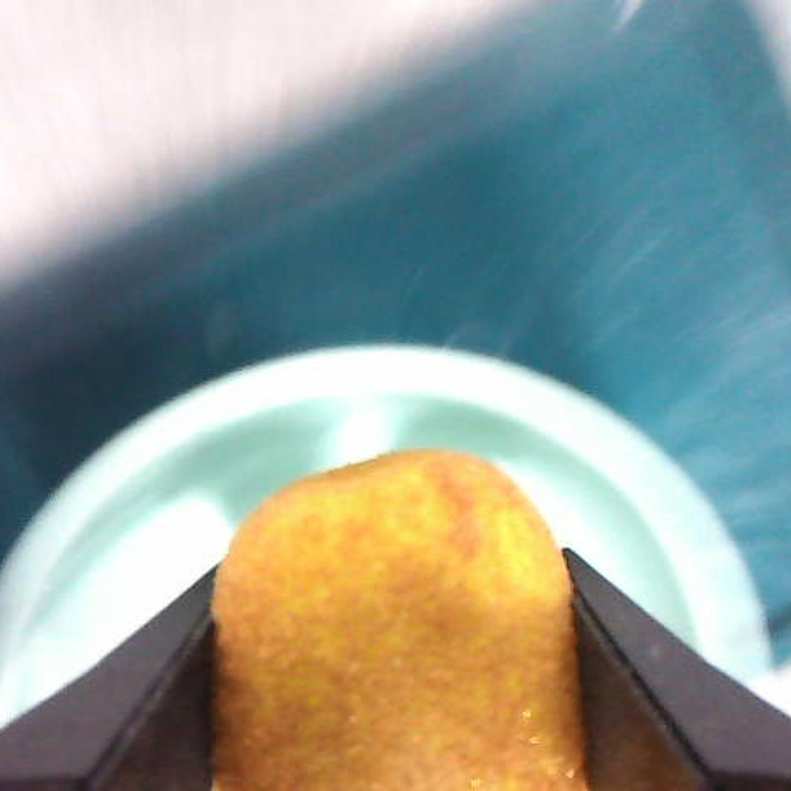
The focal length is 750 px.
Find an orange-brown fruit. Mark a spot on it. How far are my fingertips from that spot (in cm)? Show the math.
Where the fingertips would meet: at (405, 576), depth ≈ 12.3 cm
Orange-brown fruit: at (393, 617), depth ≈ 8.6 cm
Ahead = object depth - fingertip depth = 8.6 - 12.3 = -3.7 cm
Right of the fingertips ≈ -0.2 cm
Down from the fingertips ≈ -0.4 cm
Straight-line distance = sqrt(ahead^2 + right^2 + down^2) = sqrt((-3.7)^2 + (-0.2)^2 + (-0.4)^2) = 3.7 cm
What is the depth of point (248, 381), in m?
0.16
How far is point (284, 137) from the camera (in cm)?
16.1
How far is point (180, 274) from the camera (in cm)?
16.1
